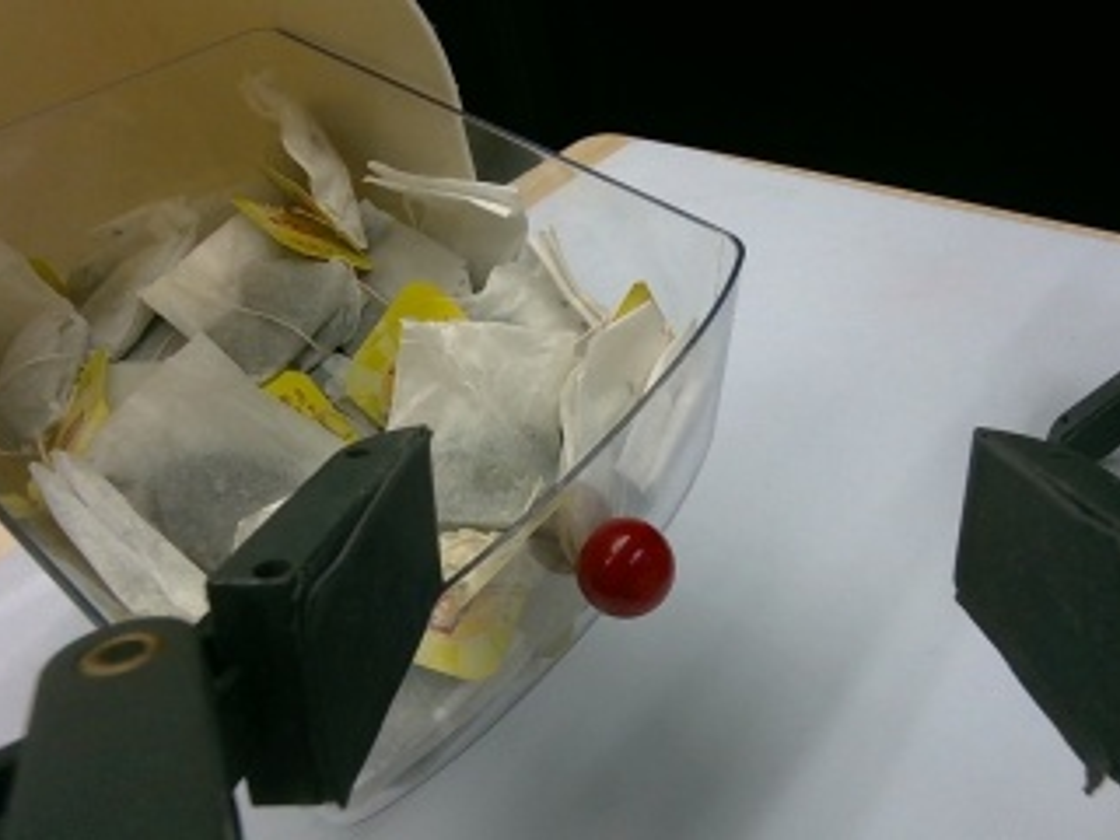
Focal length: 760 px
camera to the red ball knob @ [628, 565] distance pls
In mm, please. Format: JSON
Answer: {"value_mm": 128}
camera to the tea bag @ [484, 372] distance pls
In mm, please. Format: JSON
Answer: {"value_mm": 154}
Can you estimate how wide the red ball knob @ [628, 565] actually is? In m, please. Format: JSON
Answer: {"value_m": 0.016}
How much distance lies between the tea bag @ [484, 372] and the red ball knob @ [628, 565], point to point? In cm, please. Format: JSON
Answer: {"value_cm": 5.2}
